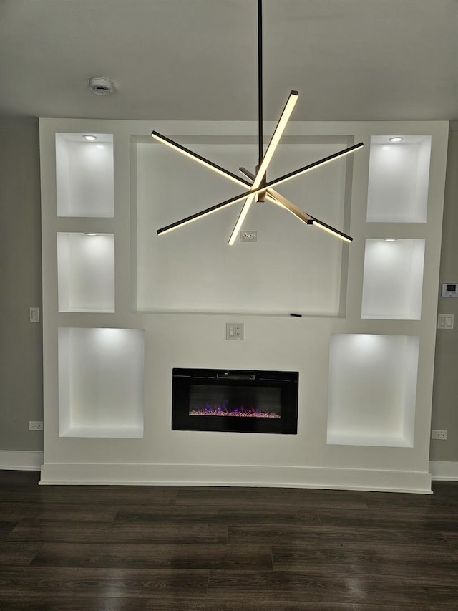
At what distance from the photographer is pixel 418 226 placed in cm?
322

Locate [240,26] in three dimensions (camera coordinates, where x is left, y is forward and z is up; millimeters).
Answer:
(-50, 1921, 1250)

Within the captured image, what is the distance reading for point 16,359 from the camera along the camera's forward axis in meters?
3.54

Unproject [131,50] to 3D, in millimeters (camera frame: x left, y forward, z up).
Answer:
(488, 2139, 1273)

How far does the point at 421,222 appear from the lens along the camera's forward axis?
324 cm

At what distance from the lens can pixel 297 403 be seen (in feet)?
11.0

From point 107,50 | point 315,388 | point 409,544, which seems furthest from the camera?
point 315,388

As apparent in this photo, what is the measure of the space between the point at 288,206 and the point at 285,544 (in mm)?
2133

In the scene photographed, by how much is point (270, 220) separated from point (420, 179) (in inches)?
47.5

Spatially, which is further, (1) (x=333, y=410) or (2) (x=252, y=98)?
(1) (x=333, y=410)

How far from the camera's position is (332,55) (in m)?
2.17

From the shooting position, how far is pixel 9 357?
354 cm

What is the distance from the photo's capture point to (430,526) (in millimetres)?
2891

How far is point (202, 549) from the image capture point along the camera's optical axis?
102 inches

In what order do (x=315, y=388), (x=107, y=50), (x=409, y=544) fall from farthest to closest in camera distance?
1. (x=315, y=388)
2. (x=409, y=544)
3. (x=107, y=50)

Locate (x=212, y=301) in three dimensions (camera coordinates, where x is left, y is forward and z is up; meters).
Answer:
(0.13, 3.58, 0.04)

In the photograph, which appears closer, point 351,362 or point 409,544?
point 409,544

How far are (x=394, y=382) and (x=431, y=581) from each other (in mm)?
1539

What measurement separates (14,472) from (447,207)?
4126mm

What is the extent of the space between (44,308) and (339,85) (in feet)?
8.55

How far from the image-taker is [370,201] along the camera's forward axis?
3.50 meters

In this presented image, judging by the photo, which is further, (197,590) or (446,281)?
(446,281)

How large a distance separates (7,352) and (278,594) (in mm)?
2703
